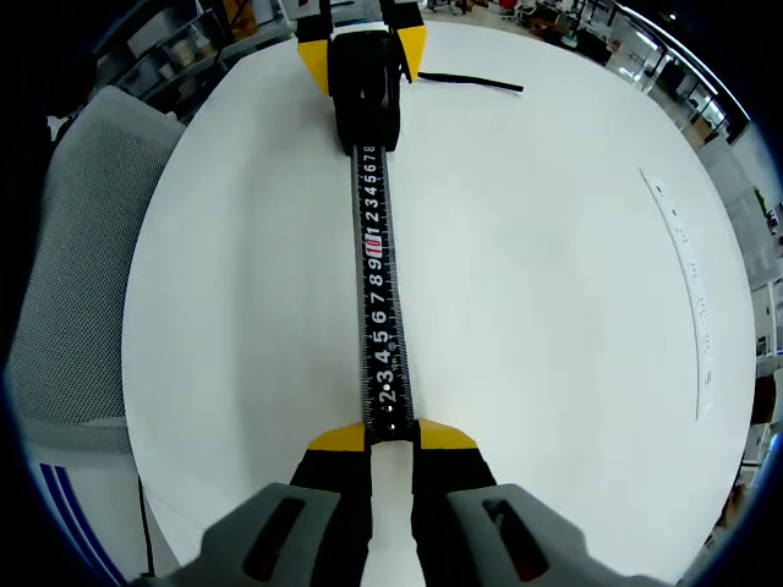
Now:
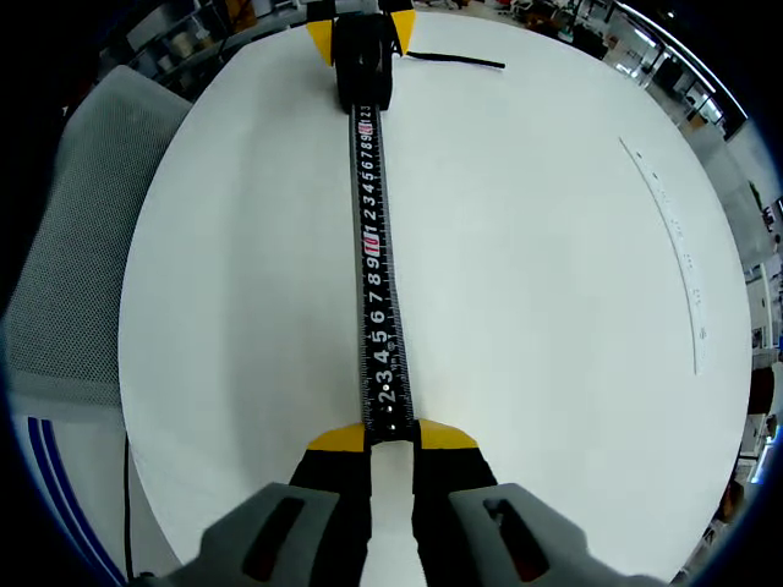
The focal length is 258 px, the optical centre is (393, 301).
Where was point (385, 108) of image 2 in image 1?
[393, 147]
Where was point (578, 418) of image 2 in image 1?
[575, 486]
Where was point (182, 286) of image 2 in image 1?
[182, 353]
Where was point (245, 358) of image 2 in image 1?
[254, 438]
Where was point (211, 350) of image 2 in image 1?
[218, 424]
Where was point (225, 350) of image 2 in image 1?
[233, 427]
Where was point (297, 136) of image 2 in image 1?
[293, 182]
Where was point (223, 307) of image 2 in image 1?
[226, 384]
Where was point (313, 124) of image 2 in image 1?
[311, 166]
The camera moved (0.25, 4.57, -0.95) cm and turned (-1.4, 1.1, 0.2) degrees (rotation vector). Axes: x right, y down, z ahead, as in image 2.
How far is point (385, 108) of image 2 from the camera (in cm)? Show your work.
Same point in image 1: (393, 147)
Lens distortion: too large to triangulate
Depth ≈ 16.8 cm
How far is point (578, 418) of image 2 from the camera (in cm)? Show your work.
Same point in image 1: (575, 486)
Lens distortion: too large to triangulate
Depth ≈ 11.9 cm
